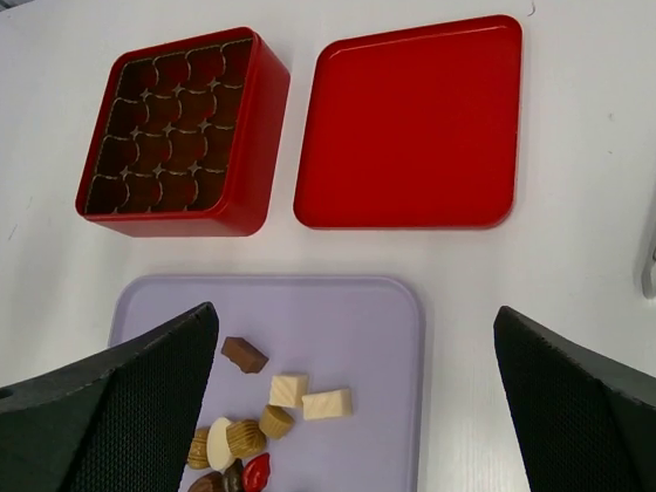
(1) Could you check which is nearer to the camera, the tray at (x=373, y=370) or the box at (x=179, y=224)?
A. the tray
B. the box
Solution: A
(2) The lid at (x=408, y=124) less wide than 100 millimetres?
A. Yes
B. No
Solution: B
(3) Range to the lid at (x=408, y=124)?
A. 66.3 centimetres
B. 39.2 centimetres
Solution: B
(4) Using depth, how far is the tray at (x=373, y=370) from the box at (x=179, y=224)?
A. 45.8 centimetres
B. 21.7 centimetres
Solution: B
